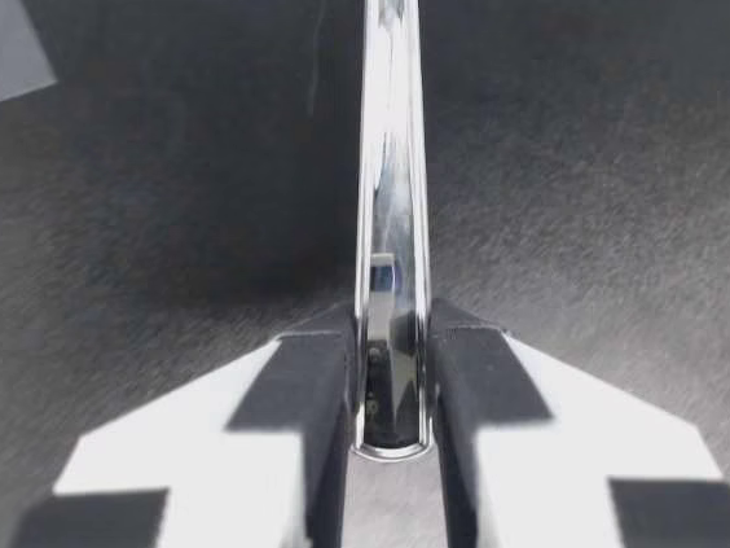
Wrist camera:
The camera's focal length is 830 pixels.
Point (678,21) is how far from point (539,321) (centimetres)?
Around 9.0cm.
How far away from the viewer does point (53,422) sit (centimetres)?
Around 21.5cm.
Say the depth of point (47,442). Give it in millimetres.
Around 215mm.
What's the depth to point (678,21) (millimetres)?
Around 220mm.
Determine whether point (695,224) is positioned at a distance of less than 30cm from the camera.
Yes.
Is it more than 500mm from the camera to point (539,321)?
No.
